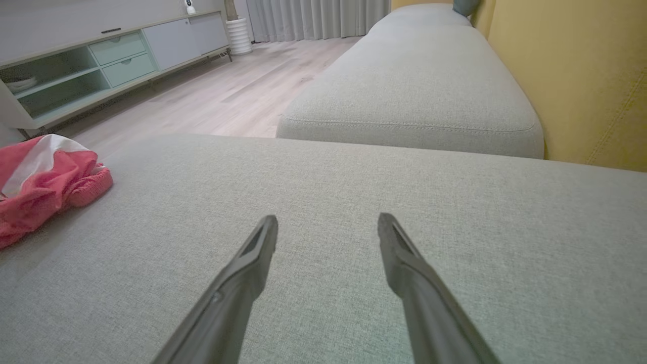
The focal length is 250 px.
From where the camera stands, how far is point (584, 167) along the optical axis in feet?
0.920

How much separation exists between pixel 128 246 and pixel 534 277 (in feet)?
1.159

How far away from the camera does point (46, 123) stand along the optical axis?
1.486m

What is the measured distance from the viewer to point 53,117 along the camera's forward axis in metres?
1.508

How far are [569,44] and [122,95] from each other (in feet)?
9.328

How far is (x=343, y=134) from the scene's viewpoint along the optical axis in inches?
20.47

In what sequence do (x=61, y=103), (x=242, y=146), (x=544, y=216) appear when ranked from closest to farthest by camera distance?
(x=544, y=216) → (x=242, y=146) → (x=61, y=103)

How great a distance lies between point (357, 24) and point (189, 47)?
205.9 cm

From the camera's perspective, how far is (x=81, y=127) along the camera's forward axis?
1709mm

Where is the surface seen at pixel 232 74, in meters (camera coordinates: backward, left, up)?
(-2.343, 0.867, 1.222)

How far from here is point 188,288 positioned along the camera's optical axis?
0.200 metres

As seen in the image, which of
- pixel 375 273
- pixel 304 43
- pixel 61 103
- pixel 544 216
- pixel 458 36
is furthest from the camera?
pixel 304 43

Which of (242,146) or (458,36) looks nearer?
(242,146)

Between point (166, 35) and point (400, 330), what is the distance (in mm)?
2772

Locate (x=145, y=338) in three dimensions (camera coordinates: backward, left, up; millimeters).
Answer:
(-176, 129, -99)

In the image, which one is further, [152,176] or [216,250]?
[152,176]

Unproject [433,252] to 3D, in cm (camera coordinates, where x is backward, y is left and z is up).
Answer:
(-19.5, -8.7, -3.9)

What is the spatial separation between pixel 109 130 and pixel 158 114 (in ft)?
1.053

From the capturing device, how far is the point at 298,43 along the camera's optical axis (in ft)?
10.580

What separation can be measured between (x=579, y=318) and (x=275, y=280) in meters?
0.204

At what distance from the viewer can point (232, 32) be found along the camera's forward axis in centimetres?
285.1

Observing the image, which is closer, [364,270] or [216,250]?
[364,270]

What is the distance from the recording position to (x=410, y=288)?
0.076 m
